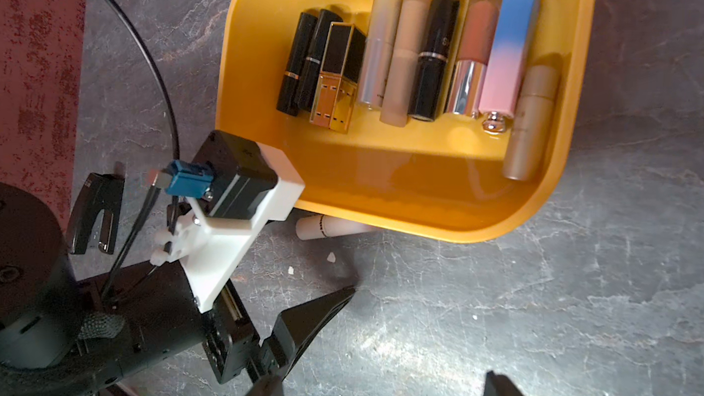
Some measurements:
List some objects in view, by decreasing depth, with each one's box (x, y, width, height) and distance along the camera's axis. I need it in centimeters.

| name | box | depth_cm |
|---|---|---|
| black and gold lipstick | [277, 12, 41, 104] | 28.0 |
| black and gold lipstick | [296, 9, 46, 102] | 27.8 |
| pale pink tube | [296, 215, 85, 25] | 27.7 |
| black and gold lipstick | [309, 22, 57, 111] | 25.7 |
| brown lip gloss tube | [502, 65, 58, 116] | 20.2 |

